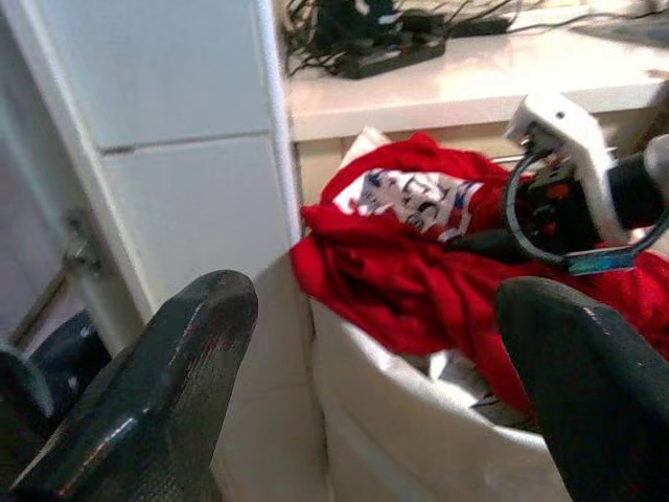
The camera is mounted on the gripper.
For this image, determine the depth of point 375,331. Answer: 0.317 m
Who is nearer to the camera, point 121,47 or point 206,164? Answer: point 121,47
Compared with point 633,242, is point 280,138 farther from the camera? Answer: yes
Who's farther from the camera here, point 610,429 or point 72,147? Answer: point 72,147
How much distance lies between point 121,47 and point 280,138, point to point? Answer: 0.114 m
